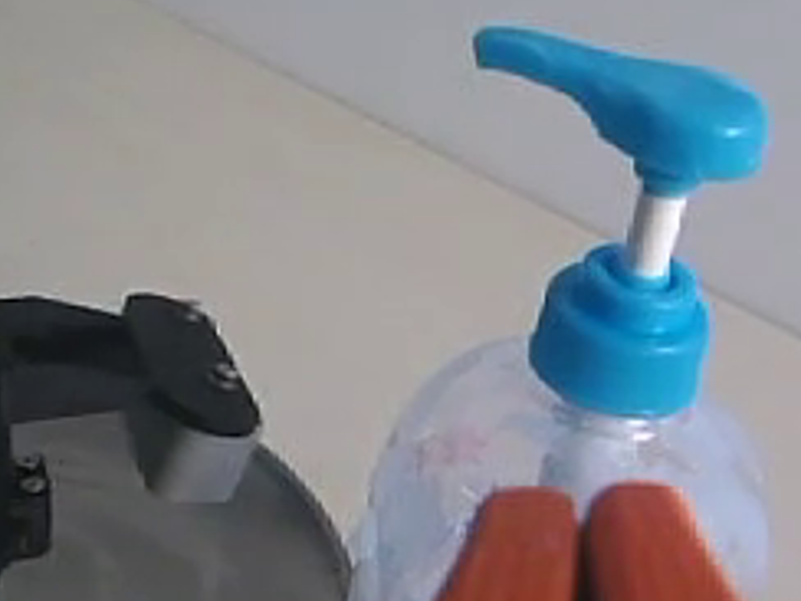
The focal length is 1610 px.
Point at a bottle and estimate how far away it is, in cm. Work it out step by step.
Position in the image: (582, 405)
Edge pixels: (430, 382), (757, 454)
Apparent span = √((757 - 430)² + (454 - 382)²) = 335 px
Real span ≈ 7.3 cm
Distance = focal length × real span / apparent span = 1610 × 7.3 / 335 = 35.1 cm
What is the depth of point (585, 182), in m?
0.78
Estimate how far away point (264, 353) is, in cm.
65.4
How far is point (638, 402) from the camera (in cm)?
32.5
